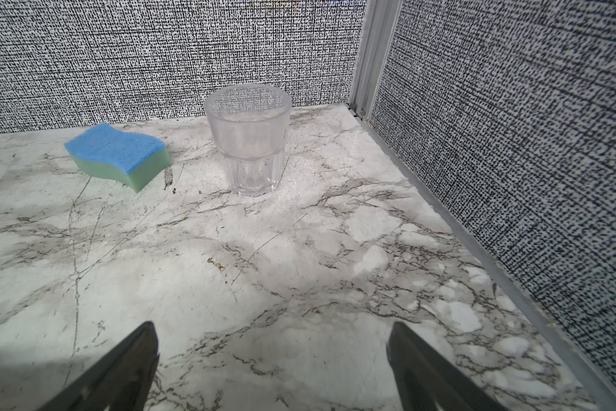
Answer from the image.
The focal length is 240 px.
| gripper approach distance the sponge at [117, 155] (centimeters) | 20 |
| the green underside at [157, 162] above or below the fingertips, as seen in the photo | above |
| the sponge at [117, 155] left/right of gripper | left |
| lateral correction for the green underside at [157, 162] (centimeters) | left 14 |
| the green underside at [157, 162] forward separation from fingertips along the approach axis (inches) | 8 |
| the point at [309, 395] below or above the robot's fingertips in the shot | below |
